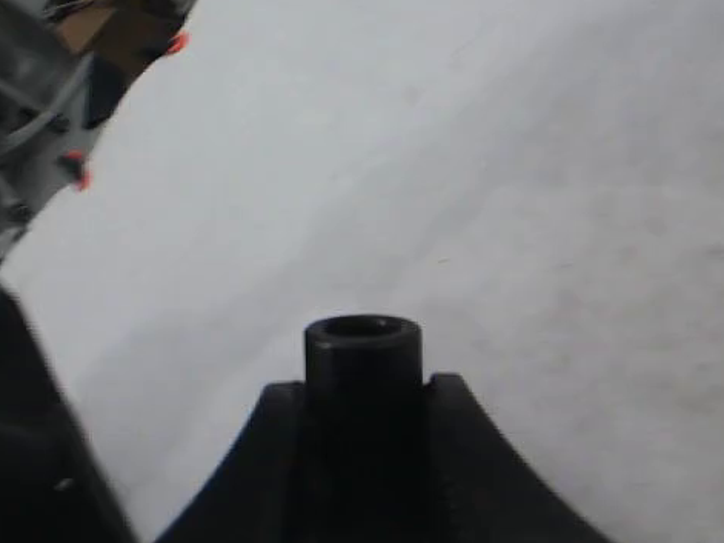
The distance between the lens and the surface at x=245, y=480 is 91mm.
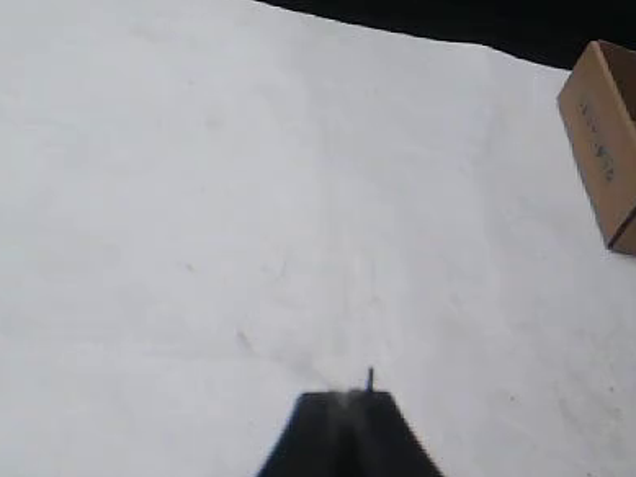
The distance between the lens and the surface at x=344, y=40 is 534mm.
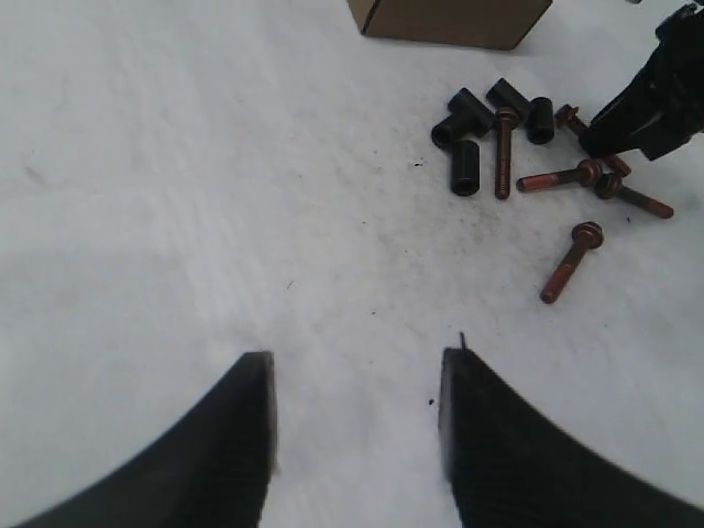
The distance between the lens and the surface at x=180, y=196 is 263mm.
